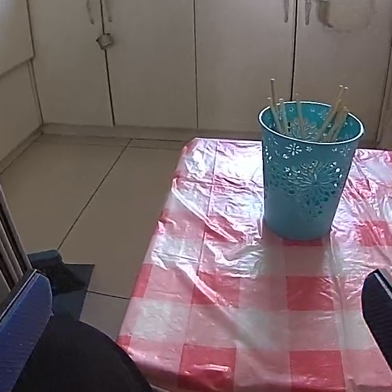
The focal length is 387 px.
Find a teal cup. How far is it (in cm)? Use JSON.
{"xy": [309, 173], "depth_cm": 45.2}
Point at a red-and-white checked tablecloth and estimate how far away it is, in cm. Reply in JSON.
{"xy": [270, 309], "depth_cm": 41.6}
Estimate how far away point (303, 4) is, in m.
1.26
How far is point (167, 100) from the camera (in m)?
1.56
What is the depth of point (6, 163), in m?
1.48
